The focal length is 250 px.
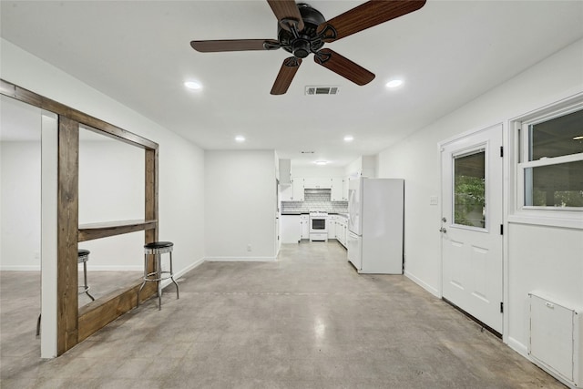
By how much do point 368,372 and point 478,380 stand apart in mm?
779

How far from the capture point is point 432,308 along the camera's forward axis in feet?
9.96

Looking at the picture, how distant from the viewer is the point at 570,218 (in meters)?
1.81

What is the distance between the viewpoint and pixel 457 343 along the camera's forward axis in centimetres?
228

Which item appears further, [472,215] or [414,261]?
[414,261]

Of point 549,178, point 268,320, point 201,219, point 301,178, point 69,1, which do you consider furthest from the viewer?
point 301,178

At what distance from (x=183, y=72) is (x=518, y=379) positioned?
3532mm

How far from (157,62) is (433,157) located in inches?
137

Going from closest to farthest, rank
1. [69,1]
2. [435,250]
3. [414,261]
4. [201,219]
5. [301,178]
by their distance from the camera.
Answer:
[69,1] → [435,250] → [414,261] → [201,219] → [301,178]

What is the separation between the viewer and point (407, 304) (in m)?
3.15

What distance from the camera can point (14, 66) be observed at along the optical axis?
177 cm

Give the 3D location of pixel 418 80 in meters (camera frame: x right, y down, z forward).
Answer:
(1.15, -1.03, 2.28)

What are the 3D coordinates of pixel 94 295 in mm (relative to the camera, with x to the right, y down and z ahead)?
(-2466, 1264, 3154)

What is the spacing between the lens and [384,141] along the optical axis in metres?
4.69

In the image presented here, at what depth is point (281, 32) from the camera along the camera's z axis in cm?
136

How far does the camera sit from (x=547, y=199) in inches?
80.2

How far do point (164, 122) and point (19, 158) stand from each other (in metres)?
3.39

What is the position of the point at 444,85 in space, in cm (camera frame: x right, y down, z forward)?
(144, -103, 237)

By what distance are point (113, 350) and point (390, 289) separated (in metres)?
3.36

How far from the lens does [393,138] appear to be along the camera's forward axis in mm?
4484

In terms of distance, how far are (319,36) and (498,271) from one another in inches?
102

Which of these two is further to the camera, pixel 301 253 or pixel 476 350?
pixel 301 253

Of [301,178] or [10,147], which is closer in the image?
[10,147]
